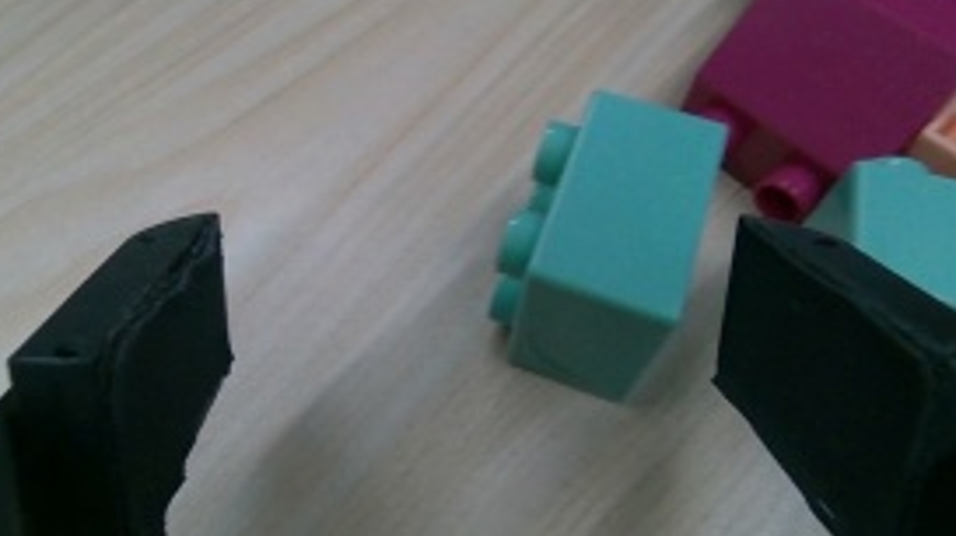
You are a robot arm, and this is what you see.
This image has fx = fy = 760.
If you tore the picture into two strips with a vertical tear separating the teal brick at <604, 243> from the magenta brick at <863, 54>, which strip would the teal brick at <604, 243> be on, the right or left strip?
(1) right
(2) left
2

To make the teal brick at <604, 243>'s bounding box enclose the magenta brick at <863, 54> as well, do you extend it on the right or left side?
(1) left
(2) right
2

